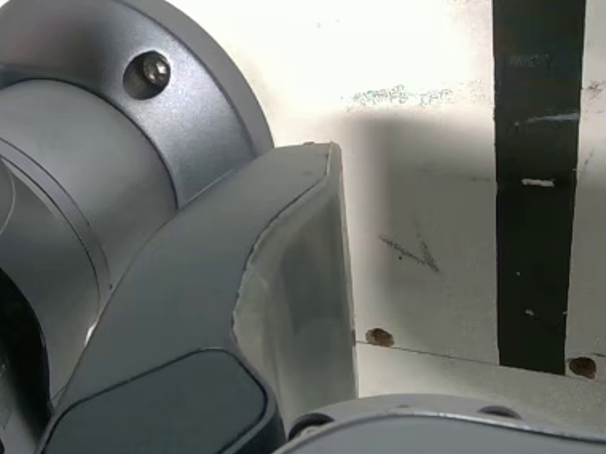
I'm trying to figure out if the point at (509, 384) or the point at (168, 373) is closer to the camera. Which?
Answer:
point at (168, 373)
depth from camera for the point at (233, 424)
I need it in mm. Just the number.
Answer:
67
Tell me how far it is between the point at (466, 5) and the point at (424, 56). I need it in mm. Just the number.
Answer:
16
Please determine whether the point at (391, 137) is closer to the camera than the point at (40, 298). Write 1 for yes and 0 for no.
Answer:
0
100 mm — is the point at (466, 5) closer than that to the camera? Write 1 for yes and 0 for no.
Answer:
0
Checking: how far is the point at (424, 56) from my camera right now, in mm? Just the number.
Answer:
151
